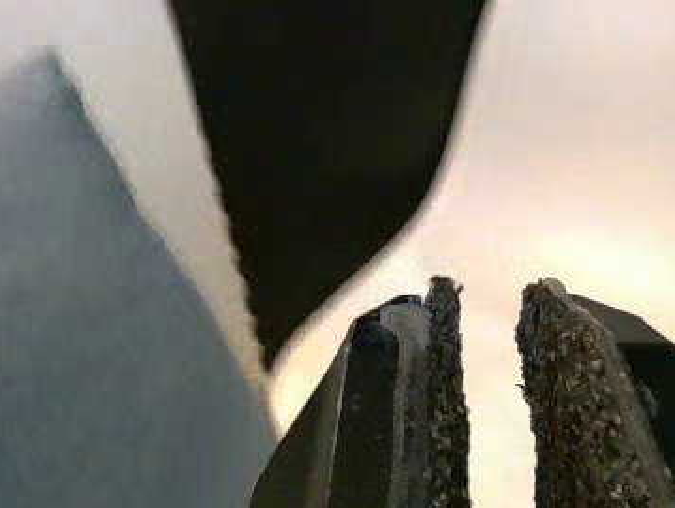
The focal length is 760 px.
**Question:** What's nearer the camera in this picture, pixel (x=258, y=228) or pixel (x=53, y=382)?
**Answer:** Pixel (x=53, y=382).

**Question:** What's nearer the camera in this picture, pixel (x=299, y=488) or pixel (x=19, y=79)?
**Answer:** Pixel (x=299, y=488).

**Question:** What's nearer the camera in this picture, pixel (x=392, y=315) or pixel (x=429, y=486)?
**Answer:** Pixel (x=429, y=486).

